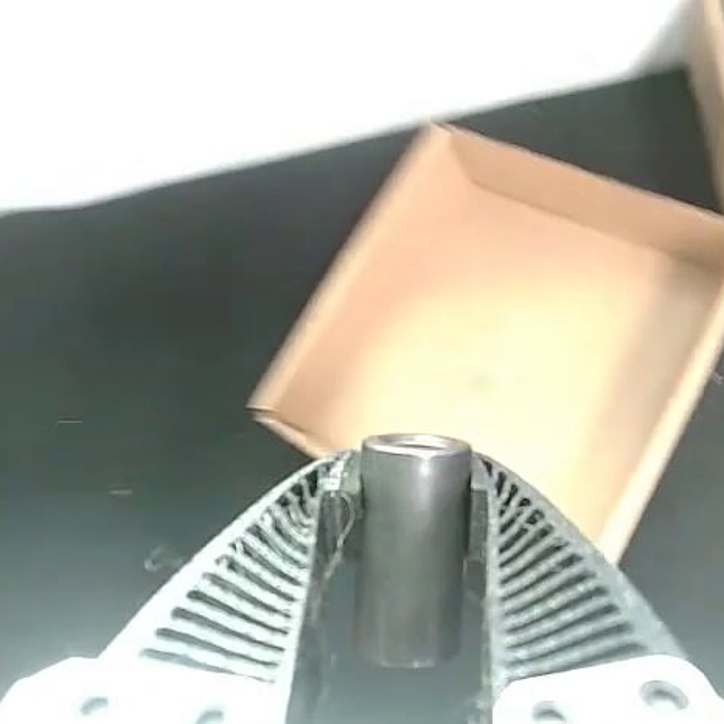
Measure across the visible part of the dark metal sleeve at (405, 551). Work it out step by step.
Physical size ≈ 1.9 cm
Opposite edges: (362, 551), (468, 551)
Apparent size = 468 − 362 = 106 px
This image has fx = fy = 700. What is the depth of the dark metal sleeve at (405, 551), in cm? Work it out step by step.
Distance from the camera = focal length × physical size / apparent size = 700 × 1.9 / 106 = 12.5 cm
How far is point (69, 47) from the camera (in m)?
0.325
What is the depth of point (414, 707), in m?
0.293
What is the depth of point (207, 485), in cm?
35.0
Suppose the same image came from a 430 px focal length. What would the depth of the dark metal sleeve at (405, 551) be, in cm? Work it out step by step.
Distance from the camera = focal length × physical size / apparent size = 430 × 1.9 / 106 = 7.7 cm
